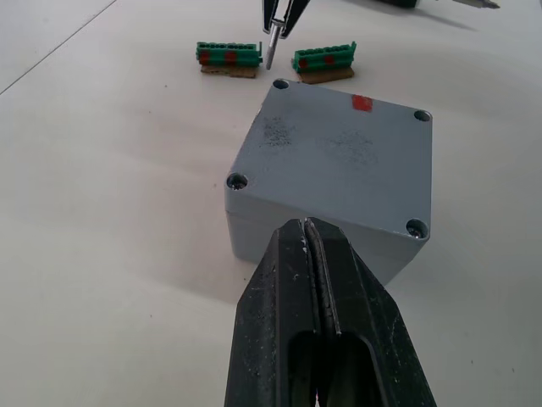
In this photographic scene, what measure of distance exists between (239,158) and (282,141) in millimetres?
19

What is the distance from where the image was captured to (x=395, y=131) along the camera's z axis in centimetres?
13.8

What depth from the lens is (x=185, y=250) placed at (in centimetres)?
15.4

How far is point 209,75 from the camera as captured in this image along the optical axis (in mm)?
235

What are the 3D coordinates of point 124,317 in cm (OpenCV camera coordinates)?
(-6.0, 4.7, 13.6)

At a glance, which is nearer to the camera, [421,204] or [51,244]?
[421,204]

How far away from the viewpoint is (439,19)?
295 millimetres

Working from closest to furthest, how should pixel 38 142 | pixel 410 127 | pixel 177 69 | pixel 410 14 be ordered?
pixel 410 127 < pixel 38 142 < pixel 177 69 < pixel 410 14

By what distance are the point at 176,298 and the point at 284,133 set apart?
8.3 cm

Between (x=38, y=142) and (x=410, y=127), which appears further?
(x=38, y=142)

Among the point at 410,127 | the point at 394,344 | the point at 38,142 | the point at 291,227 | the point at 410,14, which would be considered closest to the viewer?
the point at 394,344

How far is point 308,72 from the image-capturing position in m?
0.238

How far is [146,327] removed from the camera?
0.134 meters

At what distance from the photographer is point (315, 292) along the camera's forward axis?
0.208 feet

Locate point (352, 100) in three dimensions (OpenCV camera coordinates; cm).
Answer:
(3.6, -4.5, 14.7)

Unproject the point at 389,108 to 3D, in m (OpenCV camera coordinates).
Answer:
(0.052, -0.041, 0.146)

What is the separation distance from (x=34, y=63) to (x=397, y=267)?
0.879 ft

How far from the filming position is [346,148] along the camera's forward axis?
0.130m

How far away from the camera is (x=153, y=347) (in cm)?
13.0

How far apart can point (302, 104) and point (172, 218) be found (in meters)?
0.082

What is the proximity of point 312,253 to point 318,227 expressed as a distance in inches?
0.73

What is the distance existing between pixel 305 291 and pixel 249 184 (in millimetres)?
60

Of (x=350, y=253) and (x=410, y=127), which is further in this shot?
(x=410, y=127)
